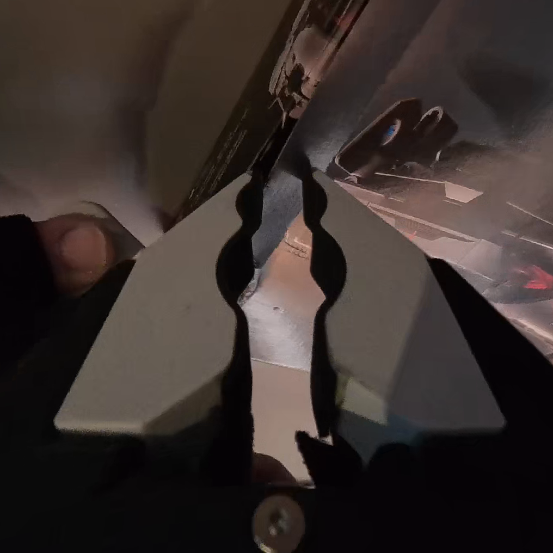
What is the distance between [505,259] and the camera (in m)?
0.192

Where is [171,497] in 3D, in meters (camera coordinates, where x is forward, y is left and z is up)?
(0.056, 0.012, -0.025)

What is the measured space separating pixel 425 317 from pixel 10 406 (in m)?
0.069

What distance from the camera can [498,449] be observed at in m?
0.064

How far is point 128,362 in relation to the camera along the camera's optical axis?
0.075 meters

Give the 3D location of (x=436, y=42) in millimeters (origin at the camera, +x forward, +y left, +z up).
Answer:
(125, -49, 73)

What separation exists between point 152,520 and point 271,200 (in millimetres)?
114

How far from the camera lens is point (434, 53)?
127 mm

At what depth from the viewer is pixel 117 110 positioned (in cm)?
19.2

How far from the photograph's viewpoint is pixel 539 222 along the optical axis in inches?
7.08

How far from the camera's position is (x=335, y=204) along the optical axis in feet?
0.364

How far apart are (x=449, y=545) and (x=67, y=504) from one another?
0.045 metres

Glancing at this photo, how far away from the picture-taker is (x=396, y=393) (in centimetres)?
7.0

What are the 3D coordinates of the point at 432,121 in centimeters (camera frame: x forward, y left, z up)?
(14.3, -5.4, 5.4)

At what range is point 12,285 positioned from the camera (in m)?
0.128
